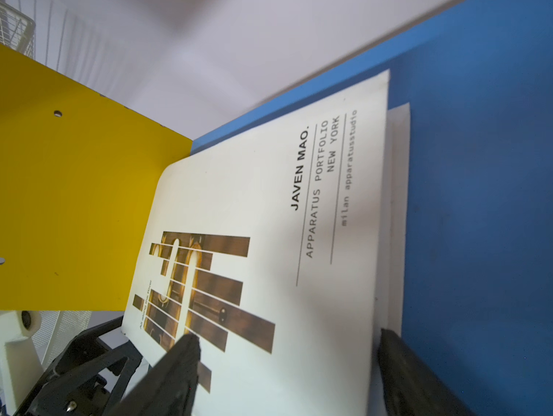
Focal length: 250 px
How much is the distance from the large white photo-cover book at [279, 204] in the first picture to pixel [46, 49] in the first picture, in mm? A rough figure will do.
Approximately 425 mm

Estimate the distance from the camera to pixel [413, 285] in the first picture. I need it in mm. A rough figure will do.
Approximately 103 mm

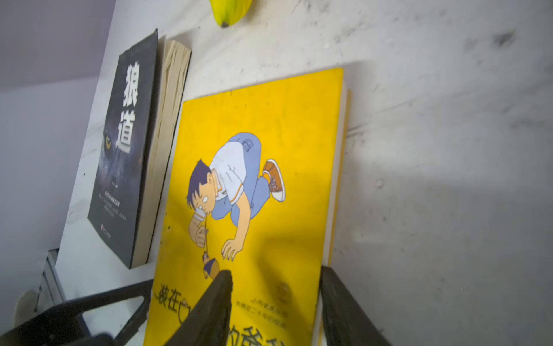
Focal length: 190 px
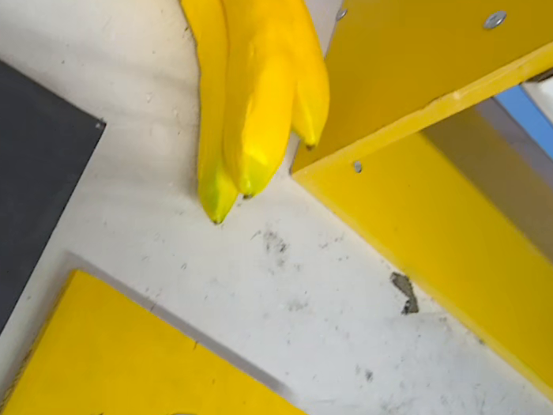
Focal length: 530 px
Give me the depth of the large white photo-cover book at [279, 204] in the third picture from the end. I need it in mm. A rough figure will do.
Approximately 132 mm

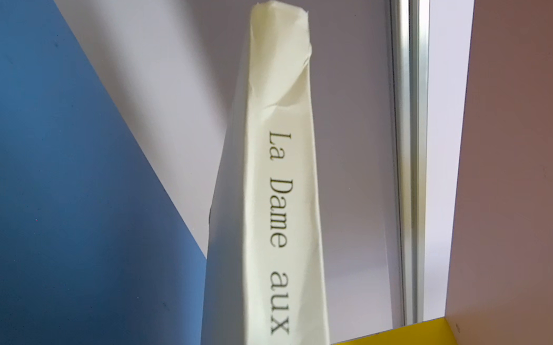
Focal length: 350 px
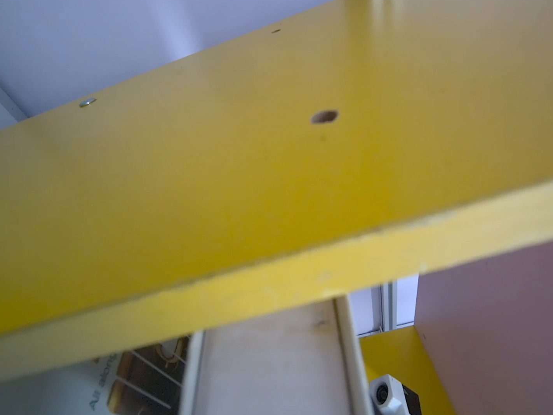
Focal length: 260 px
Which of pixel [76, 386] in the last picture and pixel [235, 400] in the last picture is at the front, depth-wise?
Pixel [235, 400] in the last picture

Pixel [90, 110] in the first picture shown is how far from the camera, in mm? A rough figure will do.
Approximately 249 mm

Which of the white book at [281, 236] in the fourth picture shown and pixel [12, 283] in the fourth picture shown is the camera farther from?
Pixel [12, 283] in the fourth picture shown

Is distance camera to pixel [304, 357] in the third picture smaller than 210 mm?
No

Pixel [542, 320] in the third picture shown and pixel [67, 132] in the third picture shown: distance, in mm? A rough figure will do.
Approximately 433 mm

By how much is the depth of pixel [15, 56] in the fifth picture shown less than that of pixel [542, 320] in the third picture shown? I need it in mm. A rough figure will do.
233 mm

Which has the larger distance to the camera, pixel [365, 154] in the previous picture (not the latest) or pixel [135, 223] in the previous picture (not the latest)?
Pixel [365, 154] in the previous picture (not the latest)

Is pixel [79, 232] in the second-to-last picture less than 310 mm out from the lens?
Yes

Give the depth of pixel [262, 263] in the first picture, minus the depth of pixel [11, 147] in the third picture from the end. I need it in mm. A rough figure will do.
-82 mm

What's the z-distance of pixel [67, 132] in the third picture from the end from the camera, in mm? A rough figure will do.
Approximately 229 mm

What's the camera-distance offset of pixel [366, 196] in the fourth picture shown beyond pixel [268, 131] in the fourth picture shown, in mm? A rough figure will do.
Approximately 346 mm

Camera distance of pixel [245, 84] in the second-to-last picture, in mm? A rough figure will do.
Approximately 124 mm

